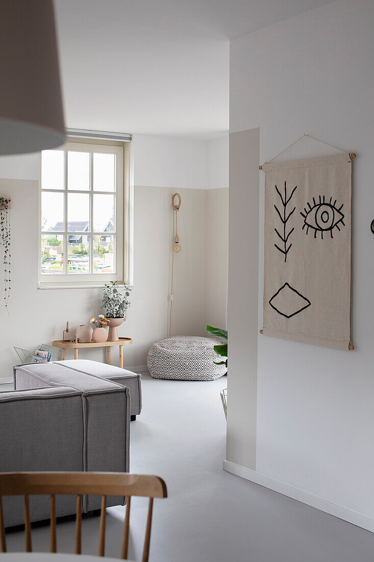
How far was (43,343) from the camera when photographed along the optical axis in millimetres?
6289

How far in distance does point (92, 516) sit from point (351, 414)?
146 centimetres

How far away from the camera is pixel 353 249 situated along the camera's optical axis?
2895 millimetres

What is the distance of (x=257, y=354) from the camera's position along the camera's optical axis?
346 centimetres

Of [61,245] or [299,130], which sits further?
[61,245]

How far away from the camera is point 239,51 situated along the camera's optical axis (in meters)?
3.53

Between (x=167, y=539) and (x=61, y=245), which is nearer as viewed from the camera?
(x=167, y=539)

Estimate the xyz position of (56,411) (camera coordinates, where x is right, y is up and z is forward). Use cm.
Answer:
(-65, -65, 282)

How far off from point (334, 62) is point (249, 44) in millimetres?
704

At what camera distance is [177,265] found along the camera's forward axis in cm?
717

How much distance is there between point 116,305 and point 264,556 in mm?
4339

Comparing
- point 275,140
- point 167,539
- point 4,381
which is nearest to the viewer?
point 167,539

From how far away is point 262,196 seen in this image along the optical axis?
3.40 meters

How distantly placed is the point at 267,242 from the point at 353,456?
1276mm

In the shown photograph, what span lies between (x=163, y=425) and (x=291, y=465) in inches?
62.9

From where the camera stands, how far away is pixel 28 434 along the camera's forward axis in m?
2.72

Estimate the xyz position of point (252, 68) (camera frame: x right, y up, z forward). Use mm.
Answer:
(399, 1294, 3445)

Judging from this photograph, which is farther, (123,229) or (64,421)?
(123,229)

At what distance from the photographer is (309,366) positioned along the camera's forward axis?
3.14 m

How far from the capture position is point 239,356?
359 centimetres

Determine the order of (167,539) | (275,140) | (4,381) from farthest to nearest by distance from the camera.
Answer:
(4,381) > (275,140) > (167,539)

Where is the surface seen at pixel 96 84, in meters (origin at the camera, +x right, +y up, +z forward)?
(-0.75, 1.64, 4.69)

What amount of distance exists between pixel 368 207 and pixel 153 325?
4495 millimetres
